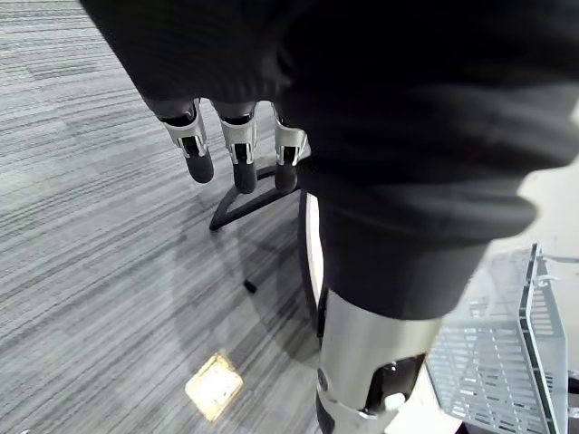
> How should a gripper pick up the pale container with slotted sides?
Grip it gently by its rim and keep it level, so the thin slotted sides don't bend and nothing inside spills.
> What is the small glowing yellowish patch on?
It is on the grey streaked floor.
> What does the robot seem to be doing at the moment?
It seems to be holding its hand near a white surface with a plastic basket on it, but the exact task isn't clear.
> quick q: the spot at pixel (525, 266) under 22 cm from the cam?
no
